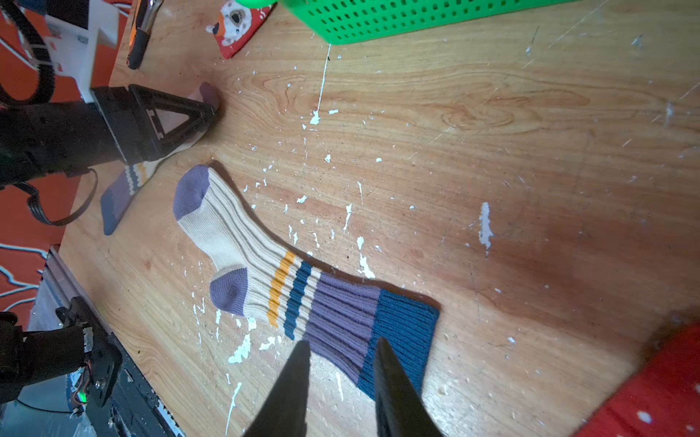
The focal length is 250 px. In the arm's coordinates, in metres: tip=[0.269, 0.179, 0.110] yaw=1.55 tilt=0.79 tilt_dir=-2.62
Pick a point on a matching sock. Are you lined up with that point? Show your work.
Matching sock: at (336, 313)
Spot straight below the gripper: (402, 314)
Error right in the picture ≈ -0.054 m
Error up in the picture ≈ -0.004 m
Picture right, in the arm's axes = (cos(yaw), sin(yaw)) = (cos(1.55), sin(1.55)) = (0.021, 1.000)
Picture up, in the arm's axes = (-sin(yaw), cos(yaw)) = (-1.000, 0.021)
Move = error right × picture right + error up × picture up = -0.054 × (0.021, 1.000) + (-0.004) × (-1.000, 0.021) = (0.003, -0.054) m
Goal = tip + move = (0.269, 0.179) + (0.003, -0.054) = (0.272, 0.125) m
Length of the move = √(0.003² + (-0.054)²) = 0.054 m
Lined up (within 0.02 m)? 0.054 ≥ 0.02, so no
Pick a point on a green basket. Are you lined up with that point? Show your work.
Green basket: at (348, 22)
Spot straight below the gripper: (402, 314)
Error right in the picture ≈ -0.028 m
Error up in the picture ≈ 0.212 m
Picture right, in the arm's axes = (cos(yaw), sin(yaw)) = (cos(1.55), sin(1.55)) = (0.021, 1.000)
Picture up, in the arm's axes = (-sin(yaw), cos(yaw)) = (-1.000, 0.021)
Move = error right × picture right + error up × picture up = -0.028 × (0.021, 1.000) + 0.212 × (-1.000, 0.021) = (-0.213, -0.024) m
Goal = tip + move = (0.269, 0.179) + (-0.213, -0.024) = (0.056, 0.155) m
Length of the move = √((-0.213)² + (-0.024)²) = 0.214 m
Lined up (within 0.02 m)? 0.214 ≥ 0.02, so no
